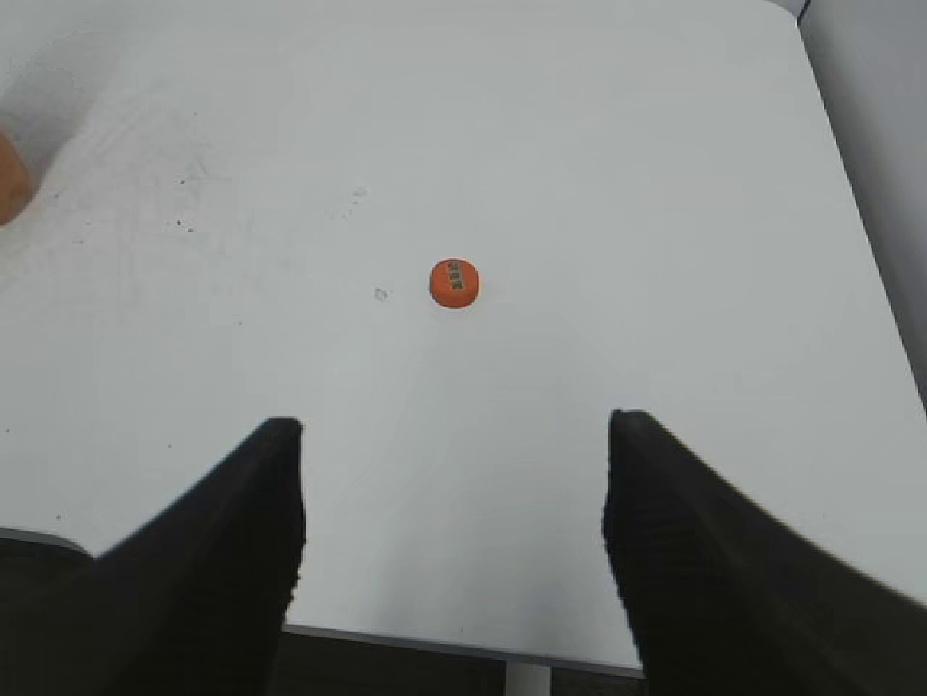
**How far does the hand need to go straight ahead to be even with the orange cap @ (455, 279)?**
28.8 cm.

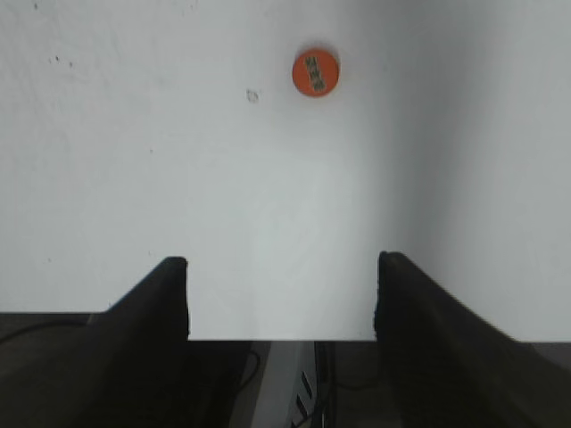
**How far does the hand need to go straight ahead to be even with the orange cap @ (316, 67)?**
16.8 cm.

